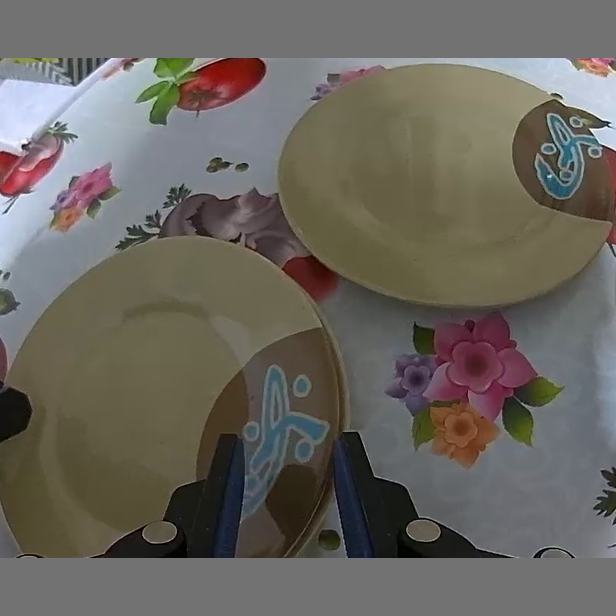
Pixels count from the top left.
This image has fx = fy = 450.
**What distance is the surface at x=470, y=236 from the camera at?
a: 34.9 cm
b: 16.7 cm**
b

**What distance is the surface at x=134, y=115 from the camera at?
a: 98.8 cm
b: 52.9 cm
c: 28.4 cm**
c

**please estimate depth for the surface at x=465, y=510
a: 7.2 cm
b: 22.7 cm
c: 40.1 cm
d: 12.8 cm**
d

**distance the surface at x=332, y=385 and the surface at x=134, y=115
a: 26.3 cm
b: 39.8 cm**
a

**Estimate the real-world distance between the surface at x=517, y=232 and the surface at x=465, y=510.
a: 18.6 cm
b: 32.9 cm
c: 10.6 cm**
c

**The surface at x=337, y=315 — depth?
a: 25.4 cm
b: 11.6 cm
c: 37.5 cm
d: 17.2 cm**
d

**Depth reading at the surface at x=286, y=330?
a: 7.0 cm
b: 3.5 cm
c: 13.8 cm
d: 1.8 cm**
c

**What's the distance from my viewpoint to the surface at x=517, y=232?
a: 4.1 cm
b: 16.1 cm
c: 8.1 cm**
b

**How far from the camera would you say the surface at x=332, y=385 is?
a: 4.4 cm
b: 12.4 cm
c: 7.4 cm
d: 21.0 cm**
b

